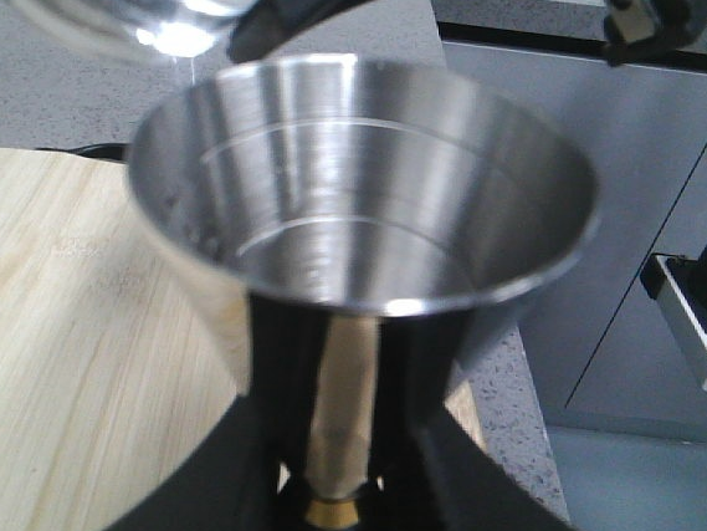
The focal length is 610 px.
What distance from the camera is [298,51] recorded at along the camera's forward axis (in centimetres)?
49.2

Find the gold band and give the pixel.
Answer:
(336, 514)

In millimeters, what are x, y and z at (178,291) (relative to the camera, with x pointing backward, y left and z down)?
(-238, 68, 10)

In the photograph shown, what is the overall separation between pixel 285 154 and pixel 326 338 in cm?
5.7

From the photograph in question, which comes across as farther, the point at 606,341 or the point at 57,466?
the point at 606,341

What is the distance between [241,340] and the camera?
0.240 ft

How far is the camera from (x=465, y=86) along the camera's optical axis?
0.353ft

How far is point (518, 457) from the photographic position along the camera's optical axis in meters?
0.224

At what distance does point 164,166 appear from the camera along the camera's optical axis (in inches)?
3.61

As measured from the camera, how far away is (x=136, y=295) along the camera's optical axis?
0.233 metres

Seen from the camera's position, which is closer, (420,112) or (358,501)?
(358,501)

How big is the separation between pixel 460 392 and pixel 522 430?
1.38 inches

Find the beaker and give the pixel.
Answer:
(102, 3)

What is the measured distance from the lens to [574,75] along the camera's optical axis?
2.454 feet

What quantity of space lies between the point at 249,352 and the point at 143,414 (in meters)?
0.137

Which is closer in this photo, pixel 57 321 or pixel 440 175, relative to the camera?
pixel 440 175

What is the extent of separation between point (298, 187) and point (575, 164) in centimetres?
5.1

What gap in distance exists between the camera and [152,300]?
0.761ft

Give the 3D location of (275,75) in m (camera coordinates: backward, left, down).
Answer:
(-0.105, 0.014, -0.033)
